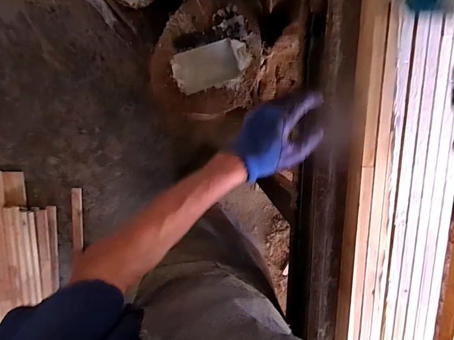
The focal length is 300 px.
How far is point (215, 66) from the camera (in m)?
0.783
